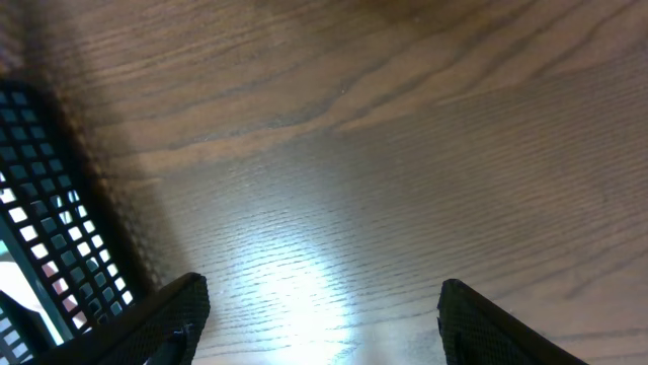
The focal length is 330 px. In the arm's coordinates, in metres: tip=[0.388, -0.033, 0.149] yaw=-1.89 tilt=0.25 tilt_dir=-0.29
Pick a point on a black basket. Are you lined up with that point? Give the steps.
Black basket: pixel (64, 237)
Going straight down, the gripper lands at: (324, 190)
Gap right in the image ≈ -0.173 m
Gap up in the image ≈ -0.025 m
Image right, in the arm's axes = (cos(yaw), sin(yaw)) = (cos(-1.89), sin(-1.89)) = (-0.314, -0.949)
Image up, in the arm's axes = (-sin(yaw), cos(yaw)) = (0.949, -0.314)
Move = gap right × image right + gap up × image up = -0.173 × (-0.314, -0.949) + (-0.025) × (0.949, -0.314) = (0.031, 0.172) m
New position = tip + move = (0.388, -0.033) + (0.031, 0.172) = (0.419, 0.139) m
Length of the move = √(0.031² + 0.172²) = 0.175 m
Lined up (within 0.02 m)? 0.175 ≥ 0.02, so no
